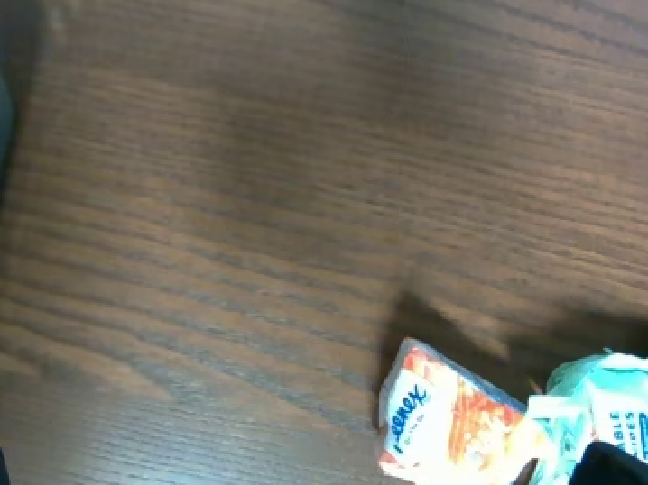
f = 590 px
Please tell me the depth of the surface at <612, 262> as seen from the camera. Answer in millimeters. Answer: Around 273 mm.
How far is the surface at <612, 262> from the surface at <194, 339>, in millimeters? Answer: Around 192 mm.
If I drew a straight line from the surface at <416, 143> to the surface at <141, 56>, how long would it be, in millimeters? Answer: I'd say 133 mm.
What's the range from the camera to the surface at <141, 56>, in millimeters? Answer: The depth is 270 mm.
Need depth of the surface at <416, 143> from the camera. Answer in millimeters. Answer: Its depth is about 274 mm.
